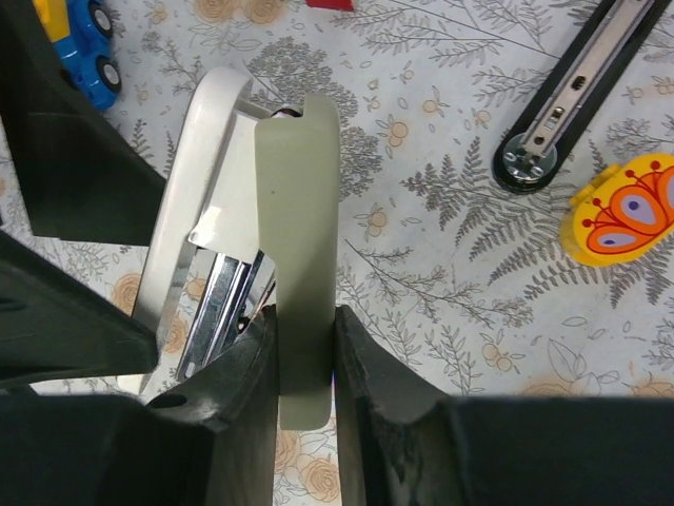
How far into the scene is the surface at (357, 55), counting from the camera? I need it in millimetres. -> 312 millimetres.
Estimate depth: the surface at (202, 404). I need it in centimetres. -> 7.1 centimetres.
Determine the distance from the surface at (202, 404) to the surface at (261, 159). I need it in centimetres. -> 5.8 centimetres.
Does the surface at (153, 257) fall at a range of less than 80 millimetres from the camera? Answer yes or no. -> No.
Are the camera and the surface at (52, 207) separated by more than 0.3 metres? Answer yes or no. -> No.
